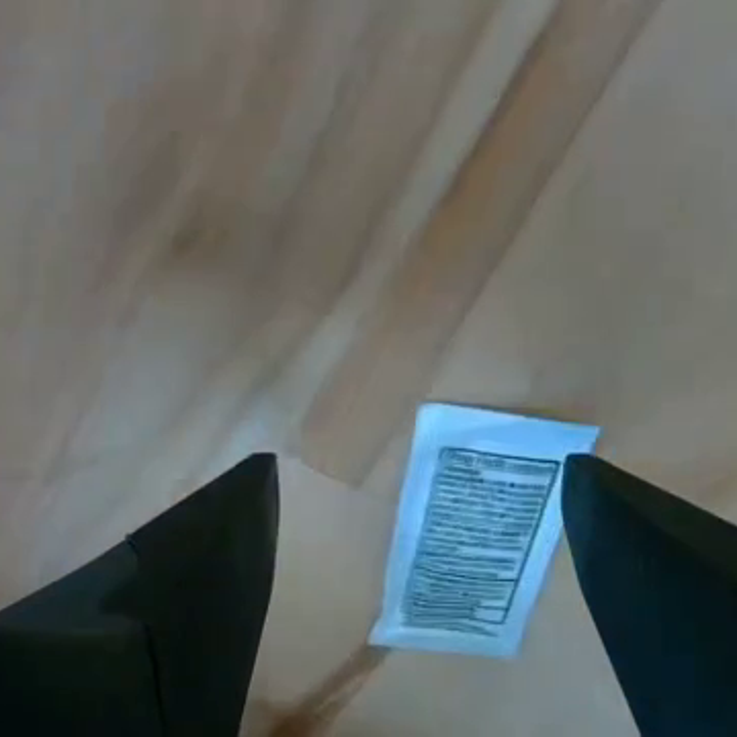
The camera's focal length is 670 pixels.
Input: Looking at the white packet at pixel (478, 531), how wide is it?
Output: 34 millimeters
